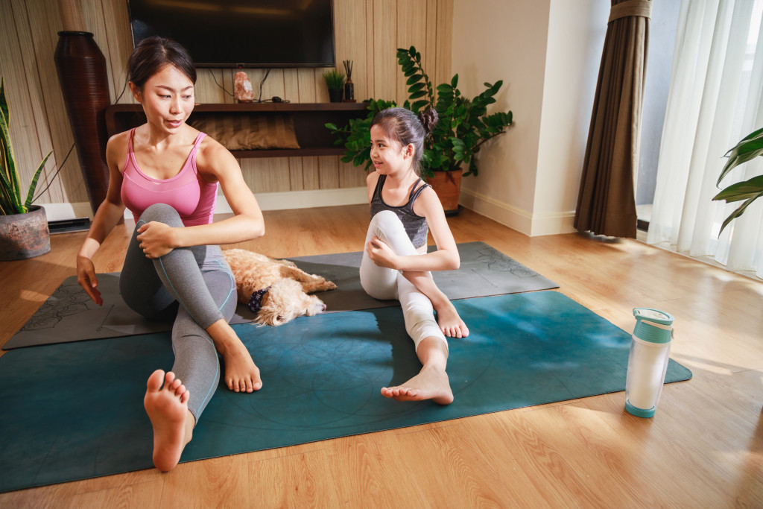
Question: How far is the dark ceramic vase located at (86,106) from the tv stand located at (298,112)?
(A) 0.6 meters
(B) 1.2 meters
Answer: (B)

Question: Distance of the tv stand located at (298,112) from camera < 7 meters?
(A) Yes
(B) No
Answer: (A)

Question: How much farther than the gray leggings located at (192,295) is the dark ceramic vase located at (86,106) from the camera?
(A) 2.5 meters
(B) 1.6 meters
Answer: (B)

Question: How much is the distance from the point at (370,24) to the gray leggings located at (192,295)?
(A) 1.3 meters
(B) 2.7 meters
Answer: (B)

